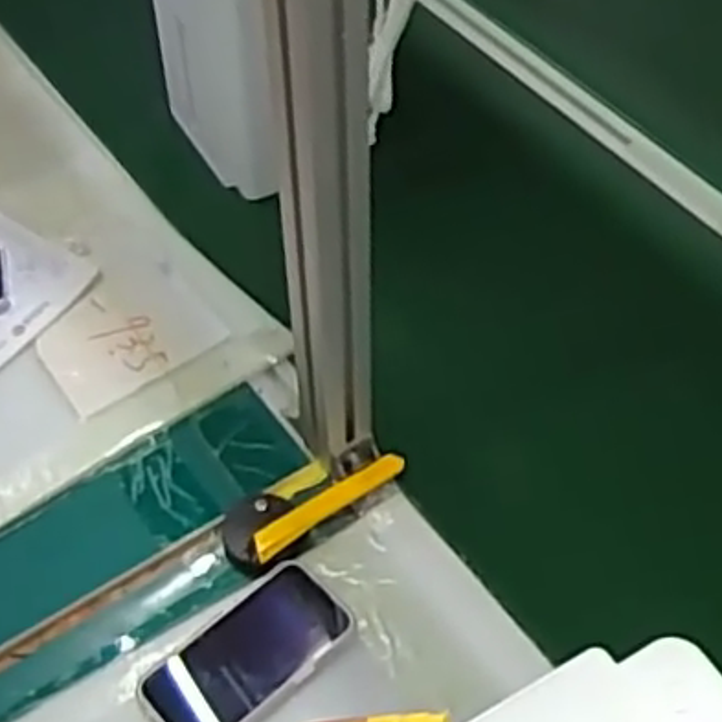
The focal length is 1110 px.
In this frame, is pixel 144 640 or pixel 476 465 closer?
pixel 144 640

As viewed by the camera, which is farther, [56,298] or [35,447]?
[56,298]

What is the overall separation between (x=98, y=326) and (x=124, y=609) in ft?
0.888

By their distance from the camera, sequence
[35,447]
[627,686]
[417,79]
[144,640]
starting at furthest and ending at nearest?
1. [417,79]
2. [35,447]
3. [144,640]
4. [627,686]

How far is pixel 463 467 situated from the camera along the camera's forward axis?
97.6 centimetres

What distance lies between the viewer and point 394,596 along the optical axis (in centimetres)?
79.7

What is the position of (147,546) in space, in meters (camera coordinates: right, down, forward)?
(-0.162, 0.141, 0.837)

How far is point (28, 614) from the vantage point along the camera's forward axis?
2.641 feet

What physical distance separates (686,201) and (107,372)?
54.7 centimetres

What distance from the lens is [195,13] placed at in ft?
3.253

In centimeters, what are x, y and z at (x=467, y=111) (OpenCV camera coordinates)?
(10.2, -23.9, 108.1)

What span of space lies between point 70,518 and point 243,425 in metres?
0.157

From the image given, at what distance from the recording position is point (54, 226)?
3.421ft

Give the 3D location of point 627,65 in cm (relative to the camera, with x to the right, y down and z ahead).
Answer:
(31.1, -34.5, 132.8)

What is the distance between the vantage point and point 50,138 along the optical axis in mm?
1146

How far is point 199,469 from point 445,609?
0.229m

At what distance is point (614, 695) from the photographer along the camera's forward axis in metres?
0.393

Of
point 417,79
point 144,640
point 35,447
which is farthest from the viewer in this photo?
point 417,79

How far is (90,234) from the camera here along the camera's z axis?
1.040 meters

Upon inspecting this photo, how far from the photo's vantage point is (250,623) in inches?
30.84

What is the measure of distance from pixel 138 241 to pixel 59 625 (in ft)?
1.256

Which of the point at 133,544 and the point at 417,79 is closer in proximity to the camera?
the point at 133,544

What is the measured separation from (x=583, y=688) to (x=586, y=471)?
22.74 inches
